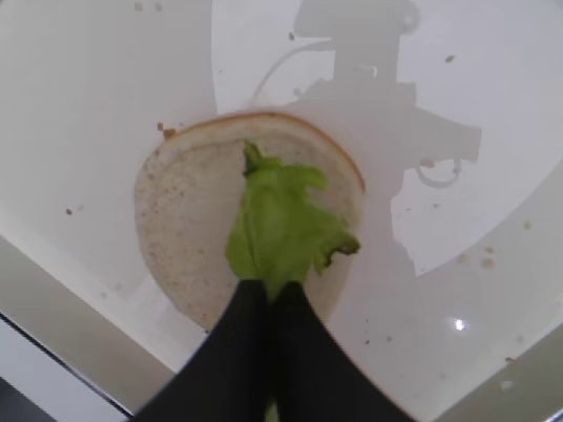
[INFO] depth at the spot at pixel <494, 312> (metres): 0.199
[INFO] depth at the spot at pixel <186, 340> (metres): 0.226
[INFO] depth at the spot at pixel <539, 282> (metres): 0.192
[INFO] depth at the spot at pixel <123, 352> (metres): 0.224
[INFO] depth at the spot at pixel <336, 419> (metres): 0.069
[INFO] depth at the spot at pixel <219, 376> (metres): 0.080
